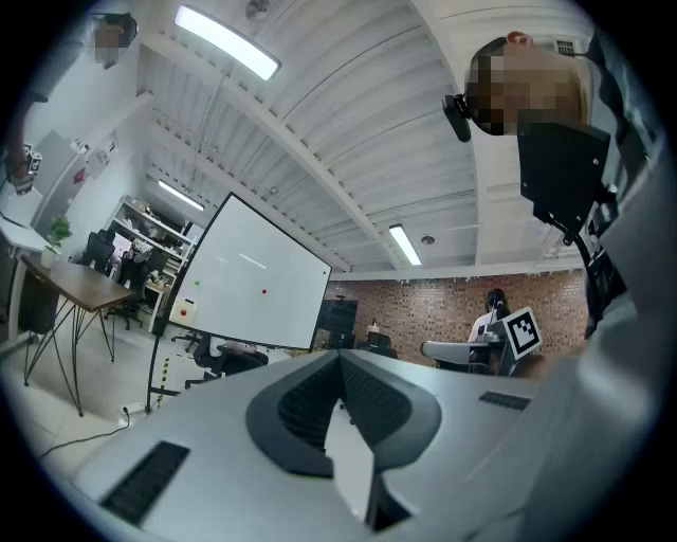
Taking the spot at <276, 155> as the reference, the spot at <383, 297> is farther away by 2.0 meters.
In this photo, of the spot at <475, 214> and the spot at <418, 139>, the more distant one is the spot at <475, 214>.
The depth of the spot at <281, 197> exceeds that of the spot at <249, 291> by 1.8 meters.
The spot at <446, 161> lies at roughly 1.5 meters from the camera.
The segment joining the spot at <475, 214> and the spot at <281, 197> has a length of 3.5 meters.
